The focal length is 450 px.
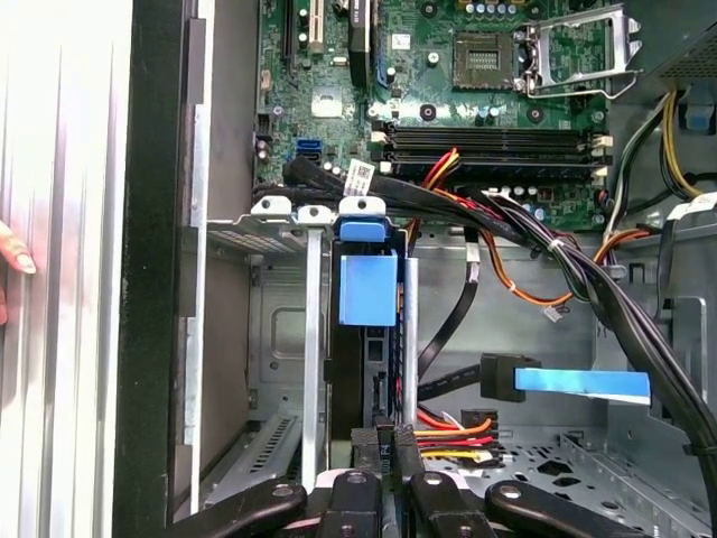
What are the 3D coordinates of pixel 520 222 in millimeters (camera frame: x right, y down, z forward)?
(92, -29, 250)

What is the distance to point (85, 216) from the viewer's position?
12.95 inches

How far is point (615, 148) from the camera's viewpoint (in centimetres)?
31.4

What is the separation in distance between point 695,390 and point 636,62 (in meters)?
0.209

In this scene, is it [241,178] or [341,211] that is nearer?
[341,211]

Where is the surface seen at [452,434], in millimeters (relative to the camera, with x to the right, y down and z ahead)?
(37, 62, 172)

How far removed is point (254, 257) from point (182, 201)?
16.3cm

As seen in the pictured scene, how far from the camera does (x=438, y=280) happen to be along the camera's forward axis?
32.2cm

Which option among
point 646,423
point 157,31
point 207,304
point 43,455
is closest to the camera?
point 157,31

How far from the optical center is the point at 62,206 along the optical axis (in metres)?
0.330

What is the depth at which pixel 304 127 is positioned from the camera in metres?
0.310

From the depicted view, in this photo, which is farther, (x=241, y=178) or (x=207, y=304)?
(x=241, y=178)

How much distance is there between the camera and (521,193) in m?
0.296

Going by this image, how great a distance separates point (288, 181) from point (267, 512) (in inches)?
8.55

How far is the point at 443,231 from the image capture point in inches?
12.42

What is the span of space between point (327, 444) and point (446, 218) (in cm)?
13.6

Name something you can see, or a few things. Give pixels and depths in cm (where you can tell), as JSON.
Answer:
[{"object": "blue flat cable", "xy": [583, 386]}, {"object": "disk", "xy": [368, 287], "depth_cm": 16.5}]

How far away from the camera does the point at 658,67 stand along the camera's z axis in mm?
267
